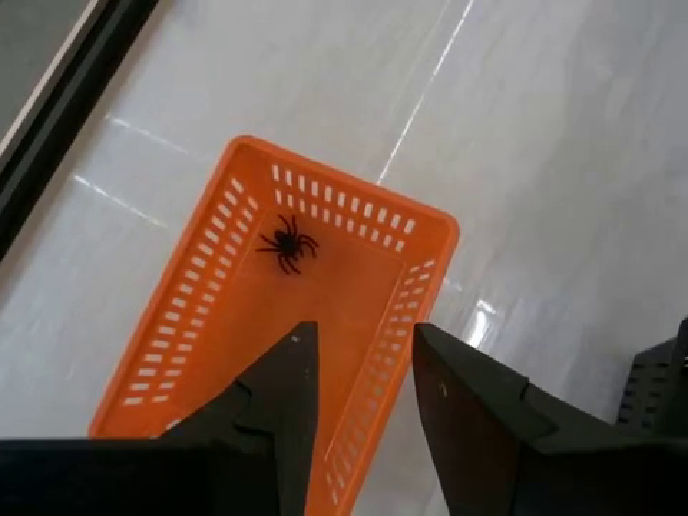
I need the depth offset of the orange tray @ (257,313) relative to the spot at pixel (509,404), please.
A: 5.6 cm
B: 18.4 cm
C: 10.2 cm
B
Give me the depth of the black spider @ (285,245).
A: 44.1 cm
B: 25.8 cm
B
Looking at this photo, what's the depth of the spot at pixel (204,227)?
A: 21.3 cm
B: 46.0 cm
A
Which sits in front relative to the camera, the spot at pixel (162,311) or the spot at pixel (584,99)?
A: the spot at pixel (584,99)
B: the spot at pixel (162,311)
B
